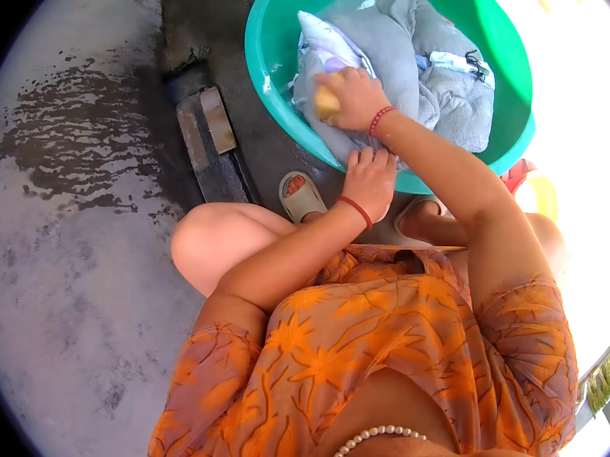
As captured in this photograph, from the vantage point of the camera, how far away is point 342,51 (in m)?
0.408

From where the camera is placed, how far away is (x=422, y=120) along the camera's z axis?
0.410m

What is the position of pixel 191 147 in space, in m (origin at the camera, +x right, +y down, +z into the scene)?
(-0.379, -0.265, 0.682)

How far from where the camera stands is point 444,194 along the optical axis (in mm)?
271

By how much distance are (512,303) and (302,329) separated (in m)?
0.197

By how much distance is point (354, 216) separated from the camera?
0.333 meters

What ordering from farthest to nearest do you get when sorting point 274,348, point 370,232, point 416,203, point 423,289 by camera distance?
point 370,232 → point 416,203 → point 423,289 → point 274,348

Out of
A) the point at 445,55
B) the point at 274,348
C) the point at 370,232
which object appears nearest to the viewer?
the point at 274,348

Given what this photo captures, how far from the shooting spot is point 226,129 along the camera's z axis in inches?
25.05

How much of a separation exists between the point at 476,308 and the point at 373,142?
0.340 m

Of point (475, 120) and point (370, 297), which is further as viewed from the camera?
point (475, 120)

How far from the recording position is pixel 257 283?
29.5cm

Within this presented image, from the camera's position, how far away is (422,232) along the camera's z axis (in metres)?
0.548

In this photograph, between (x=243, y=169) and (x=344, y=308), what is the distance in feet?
1.985

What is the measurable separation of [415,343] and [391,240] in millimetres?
591

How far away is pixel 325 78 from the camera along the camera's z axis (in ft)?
1.134

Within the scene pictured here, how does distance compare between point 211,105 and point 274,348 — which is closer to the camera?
point 274,348

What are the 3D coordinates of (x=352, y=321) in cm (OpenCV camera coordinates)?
(4.3, 8.7, 20.5)

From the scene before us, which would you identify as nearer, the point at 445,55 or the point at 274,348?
the point at 274,348

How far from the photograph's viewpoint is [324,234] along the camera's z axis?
32.5 centimetres

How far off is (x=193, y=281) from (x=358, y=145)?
380 millimetres

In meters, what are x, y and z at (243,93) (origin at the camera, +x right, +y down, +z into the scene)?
(-0.198, -0.418, 0.627)

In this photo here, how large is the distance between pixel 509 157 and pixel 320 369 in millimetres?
572
